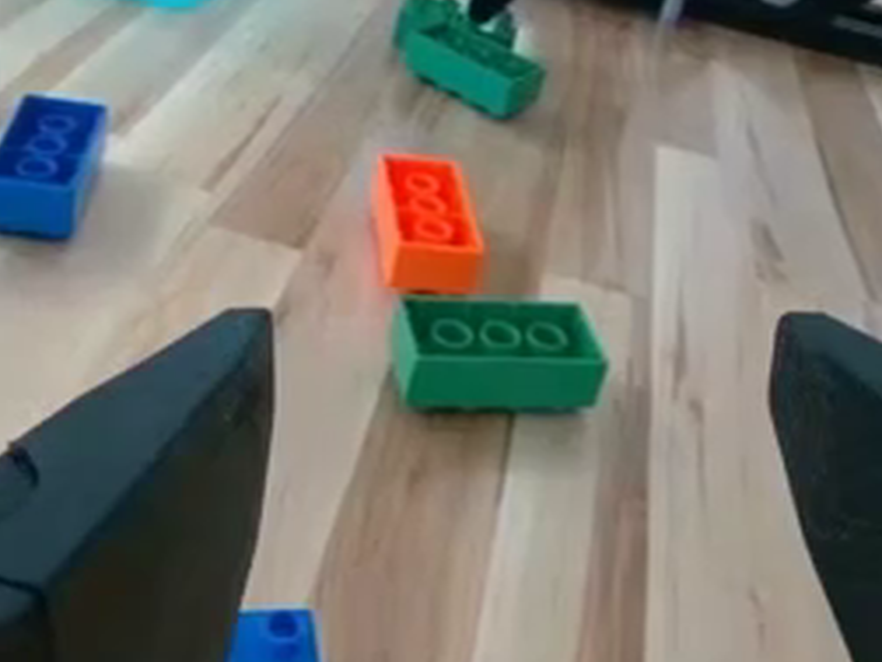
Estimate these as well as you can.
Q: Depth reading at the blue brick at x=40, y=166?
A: 39.7 centimeters or so.
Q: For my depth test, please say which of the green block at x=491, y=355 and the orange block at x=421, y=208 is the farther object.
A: Probably the orange block.
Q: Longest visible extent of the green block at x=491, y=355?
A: around 6.7 centimeters
